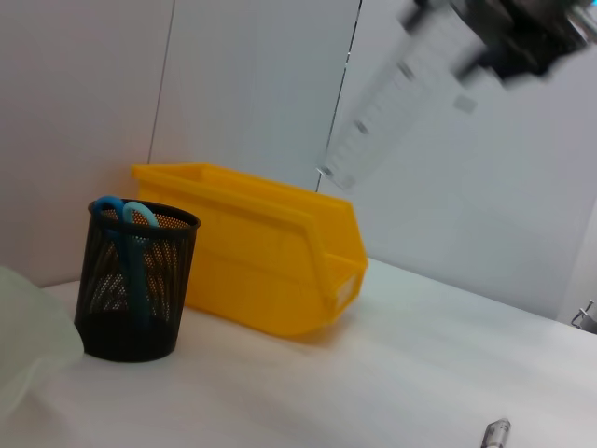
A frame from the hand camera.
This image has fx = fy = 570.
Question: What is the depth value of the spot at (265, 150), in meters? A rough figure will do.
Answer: 0.79 meters or so.

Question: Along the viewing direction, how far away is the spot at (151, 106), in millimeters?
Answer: Maybe 578 millimeters.

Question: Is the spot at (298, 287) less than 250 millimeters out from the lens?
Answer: no

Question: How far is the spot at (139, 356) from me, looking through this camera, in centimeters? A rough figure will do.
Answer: It's about 42 centimeters away.

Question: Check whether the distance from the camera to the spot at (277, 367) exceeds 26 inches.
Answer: no

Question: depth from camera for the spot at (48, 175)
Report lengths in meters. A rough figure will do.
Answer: That's 0.49 meters.

